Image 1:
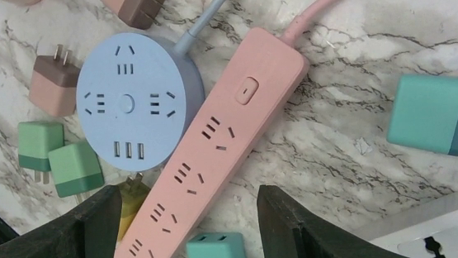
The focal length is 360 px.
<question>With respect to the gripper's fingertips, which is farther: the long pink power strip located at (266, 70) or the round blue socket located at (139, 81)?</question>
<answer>the round blue socket</answer>
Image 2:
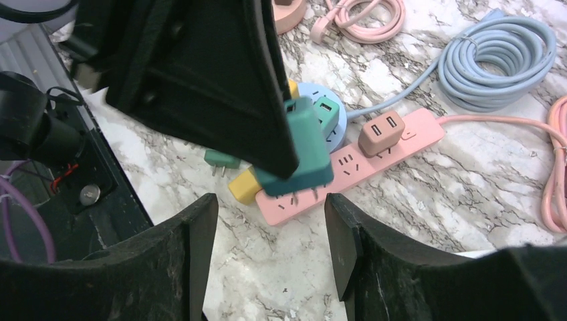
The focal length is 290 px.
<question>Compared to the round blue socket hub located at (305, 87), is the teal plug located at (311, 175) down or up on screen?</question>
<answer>down</answer>
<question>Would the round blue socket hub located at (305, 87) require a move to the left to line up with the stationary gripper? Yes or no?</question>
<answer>yes</answer>
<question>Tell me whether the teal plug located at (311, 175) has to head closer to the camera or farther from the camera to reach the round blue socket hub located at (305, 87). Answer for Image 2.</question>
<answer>farther</answer>
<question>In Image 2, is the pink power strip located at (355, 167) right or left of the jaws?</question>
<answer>right</answer>
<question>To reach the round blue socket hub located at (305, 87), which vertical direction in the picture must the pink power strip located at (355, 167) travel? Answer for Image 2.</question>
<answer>up</answer>
